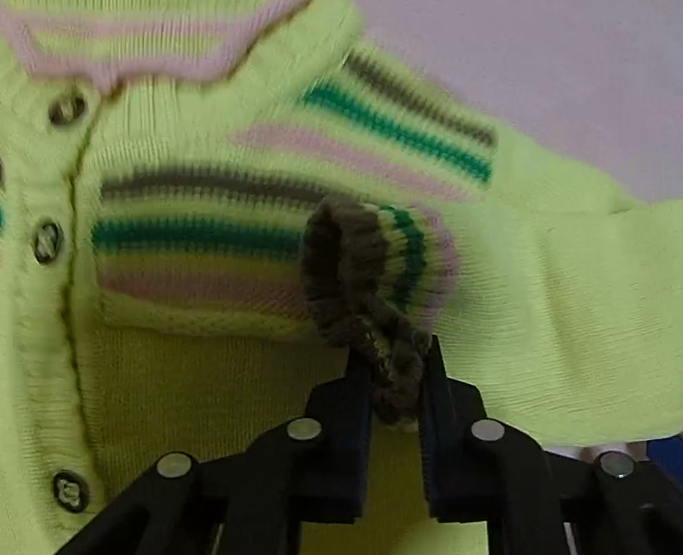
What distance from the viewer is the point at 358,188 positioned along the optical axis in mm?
122

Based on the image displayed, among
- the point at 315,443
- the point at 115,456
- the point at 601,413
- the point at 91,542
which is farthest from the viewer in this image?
the point at 601,413

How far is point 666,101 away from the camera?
0.20 m

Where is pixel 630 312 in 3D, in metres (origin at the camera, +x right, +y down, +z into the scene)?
(0.110, 0.016, 0.135)

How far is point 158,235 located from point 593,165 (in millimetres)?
175

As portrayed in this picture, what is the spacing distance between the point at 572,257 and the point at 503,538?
114 millimetres

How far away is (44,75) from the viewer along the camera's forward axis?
0.284 feet

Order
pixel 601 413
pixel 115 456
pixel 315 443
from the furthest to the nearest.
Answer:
pixel 601 413 > pixel 115 456 > pixel 315 443

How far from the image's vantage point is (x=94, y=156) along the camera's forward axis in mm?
94

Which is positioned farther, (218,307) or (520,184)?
(520,184)

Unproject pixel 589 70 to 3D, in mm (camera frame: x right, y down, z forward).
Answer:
(124, -104, 167)

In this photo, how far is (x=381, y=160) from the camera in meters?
0.12

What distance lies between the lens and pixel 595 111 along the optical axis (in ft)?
0.55

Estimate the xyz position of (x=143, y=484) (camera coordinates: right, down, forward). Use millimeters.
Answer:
(-37, 38, 64)

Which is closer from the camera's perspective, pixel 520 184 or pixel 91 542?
pixel 91 542

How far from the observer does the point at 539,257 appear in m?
0.13

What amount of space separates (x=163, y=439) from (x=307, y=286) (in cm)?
5.8

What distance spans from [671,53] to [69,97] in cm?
36.6

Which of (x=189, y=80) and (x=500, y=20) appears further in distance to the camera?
(x=500, y=20)

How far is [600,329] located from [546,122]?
0.09 metres

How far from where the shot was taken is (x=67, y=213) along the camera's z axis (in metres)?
0.09

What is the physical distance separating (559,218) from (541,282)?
0.03m

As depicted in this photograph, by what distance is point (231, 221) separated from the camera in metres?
0.11
